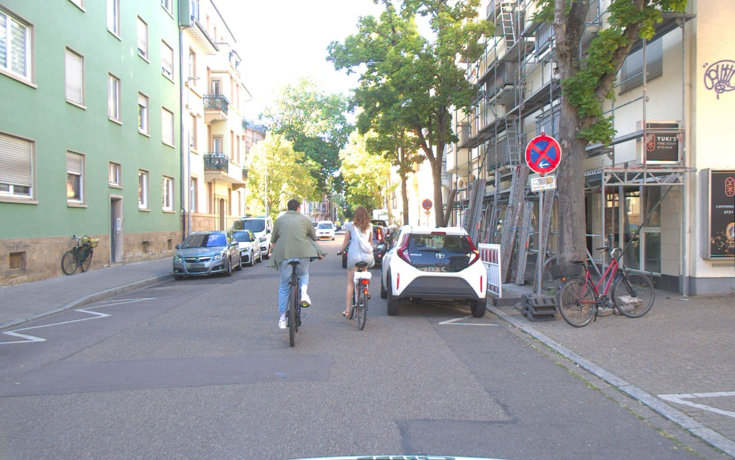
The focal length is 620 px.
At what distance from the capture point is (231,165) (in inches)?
1529

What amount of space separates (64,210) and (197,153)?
16.1m

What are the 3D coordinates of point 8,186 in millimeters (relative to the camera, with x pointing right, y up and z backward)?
(-9126, 957, -15451)

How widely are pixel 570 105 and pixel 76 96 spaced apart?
51.1ft

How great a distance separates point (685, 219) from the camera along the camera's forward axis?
11.9 m

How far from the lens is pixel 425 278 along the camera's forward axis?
10397 millimetres

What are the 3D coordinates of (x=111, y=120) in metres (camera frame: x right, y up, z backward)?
(-9.24, 3.55, -21.85)

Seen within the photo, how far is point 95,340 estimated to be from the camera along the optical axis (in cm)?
897

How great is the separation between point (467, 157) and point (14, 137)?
2258 centimetres

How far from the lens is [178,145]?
100 feet

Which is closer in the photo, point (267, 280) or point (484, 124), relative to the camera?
point (267, 280)

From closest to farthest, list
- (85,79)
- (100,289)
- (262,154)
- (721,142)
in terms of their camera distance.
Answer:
(721,142), (100,289), (85,79), (262,154)

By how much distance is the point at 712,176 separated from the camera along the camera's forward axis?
11.5 meters

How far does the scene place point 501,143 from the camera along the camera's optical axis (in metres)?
26.9

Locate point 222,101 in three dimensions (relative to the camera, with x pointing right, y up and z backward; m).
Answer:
(-8.84, 6.93, -36.14)

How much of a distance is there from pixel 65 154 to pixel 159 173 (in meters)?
9.28

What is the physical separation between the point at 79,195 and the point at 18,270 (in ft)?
14.0

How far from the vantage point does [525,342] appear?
8559mm

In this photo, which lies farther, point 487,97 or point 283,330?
point 487,97

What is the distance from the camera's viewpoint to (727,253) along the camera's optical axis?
11456 millimetres

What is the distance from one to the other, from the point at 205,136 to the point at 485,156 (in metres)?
17.3

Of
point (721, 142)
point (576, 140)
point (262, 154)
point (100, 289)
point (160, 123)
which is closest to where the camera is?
point (576, 140)
